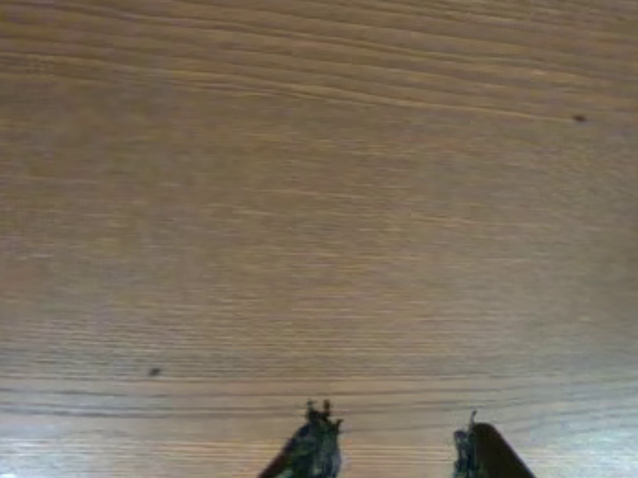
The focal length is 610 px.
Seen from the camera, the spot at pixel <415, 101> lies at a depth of 28 centimetres.
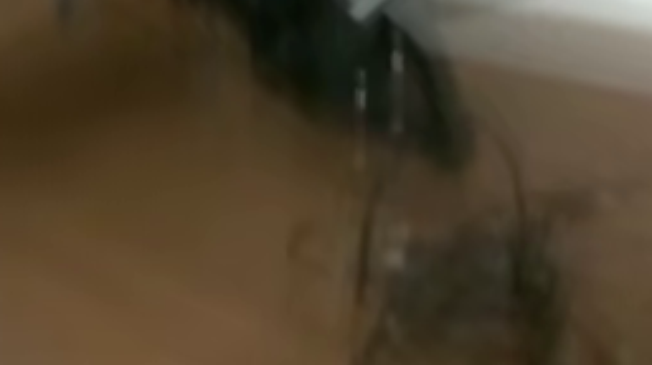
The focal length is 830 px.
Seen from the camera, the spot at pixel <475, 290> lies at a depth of 49 centimetres.
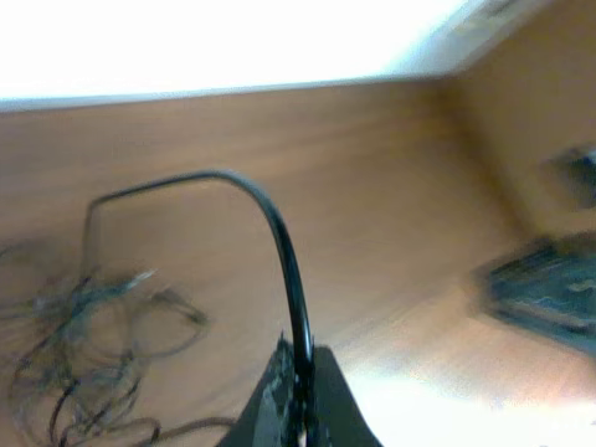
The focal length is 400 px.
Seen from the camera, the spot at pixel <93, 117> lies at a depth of 49 centimetres.
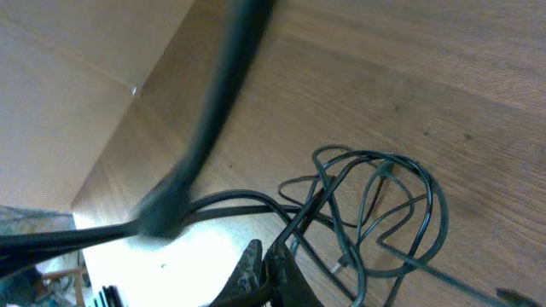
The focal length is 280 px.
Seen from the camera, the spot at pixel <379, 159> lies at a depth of 33 centimetres.
